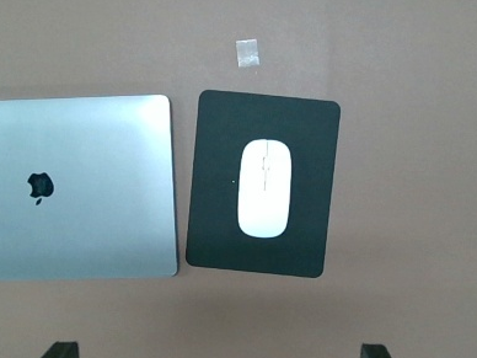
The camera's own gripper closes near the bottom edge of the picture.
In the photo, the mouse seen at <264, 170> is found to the right of the gripper.
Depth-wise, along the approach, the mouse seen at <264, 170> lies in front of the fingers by 393 mm.
